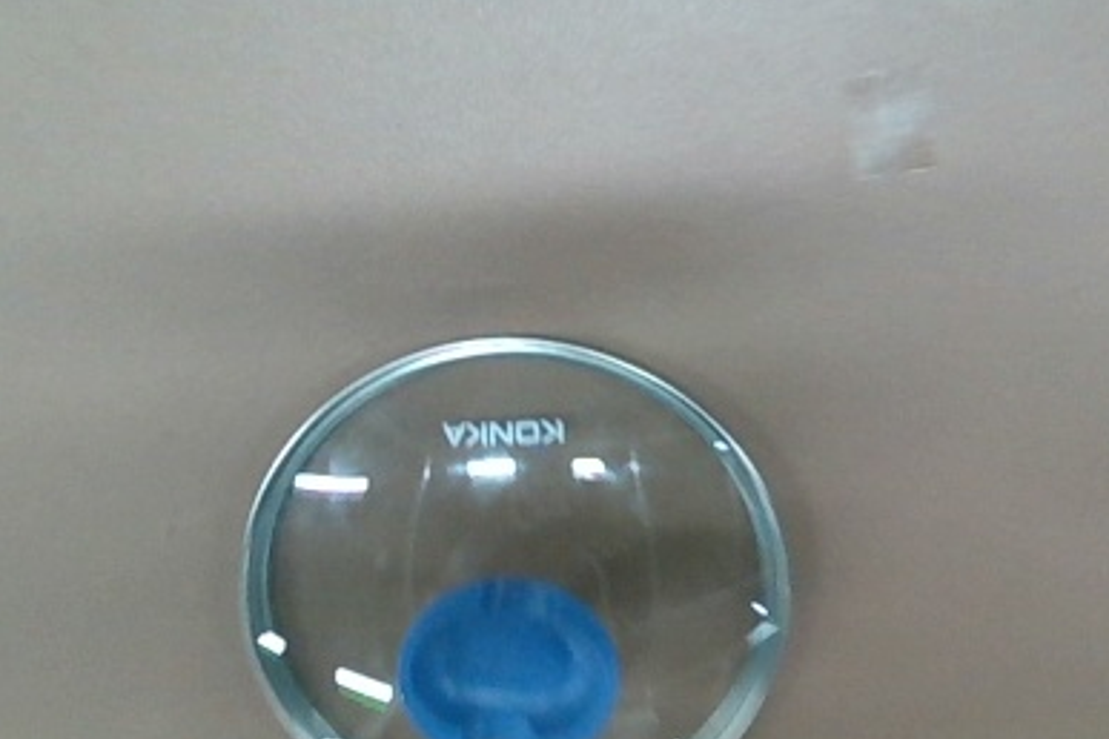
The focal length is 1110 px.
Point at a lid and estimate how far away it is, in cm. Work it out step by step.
Location: (514, 554)
Endpoints: (247, 587), (786, 587)
Apparent size = 786 − 247 = 539 px
Physical size ≈ 17.5 cm
Distance from the camera = focal length × physical size ÷ apparent size = 1110 × 17.5 ÷ 539 = 36.0 cm
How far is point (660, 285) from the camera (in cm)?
33.6
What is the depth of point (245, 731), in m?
0.375
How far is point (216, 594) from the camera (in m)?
0.360
